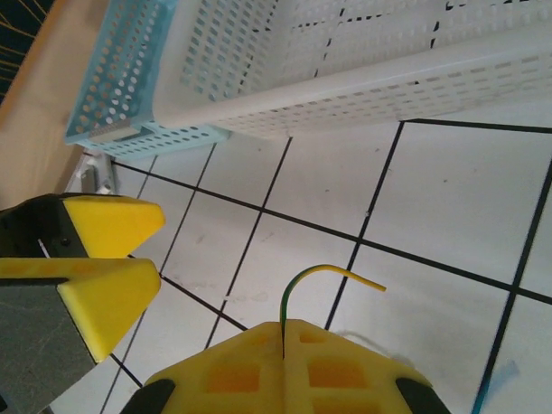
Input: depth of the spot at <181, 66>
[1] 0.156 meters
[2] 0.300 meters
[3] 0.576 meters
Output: 2
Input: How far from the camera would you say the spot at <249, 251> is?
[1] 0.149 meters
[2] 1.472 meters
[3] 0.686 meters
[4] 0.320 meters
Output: 4
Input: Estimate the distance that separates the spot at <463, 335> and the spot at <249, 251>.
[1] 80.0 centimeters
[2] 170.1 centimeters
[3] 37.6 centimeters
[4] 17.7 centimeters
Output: 4
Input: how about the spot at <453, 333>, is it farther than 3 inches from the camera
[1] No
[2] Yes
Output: 2
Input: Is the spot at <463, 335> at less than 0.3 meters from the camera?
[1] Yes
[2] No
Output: 1
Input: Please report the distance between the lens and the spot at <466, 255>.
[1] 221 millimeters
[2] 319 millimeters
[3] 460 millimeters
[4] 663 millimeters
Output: 1
